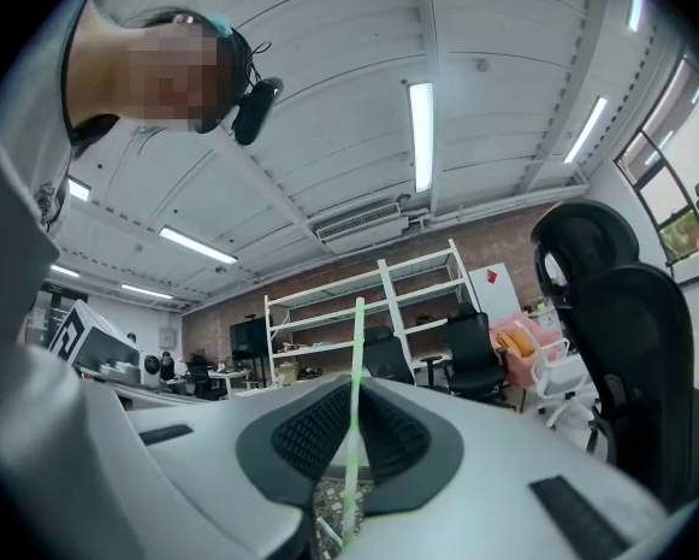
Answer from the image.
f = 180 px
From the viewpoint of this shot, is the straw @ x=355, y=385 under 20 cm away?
yes
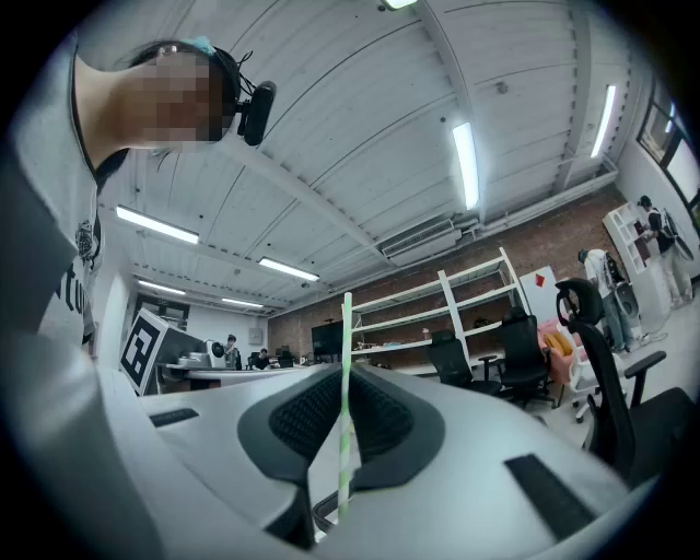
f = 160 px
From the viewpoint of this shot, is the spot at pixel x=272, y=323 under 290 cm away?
no
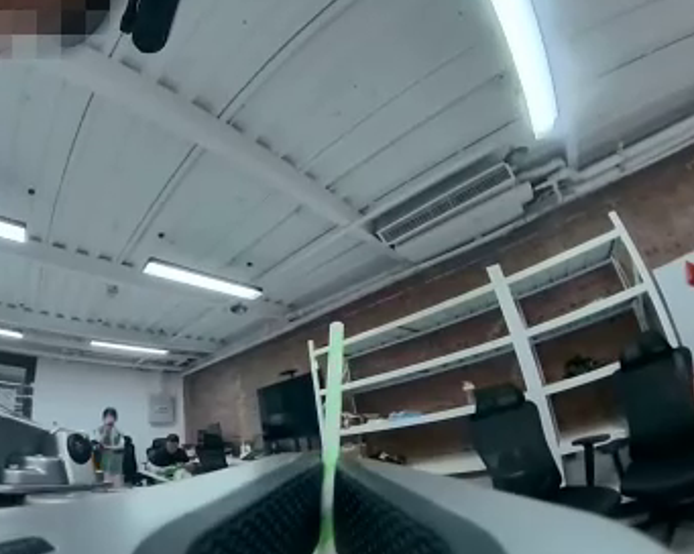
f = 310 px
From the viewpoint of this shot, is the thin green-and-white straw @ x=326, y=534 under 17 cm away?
yes
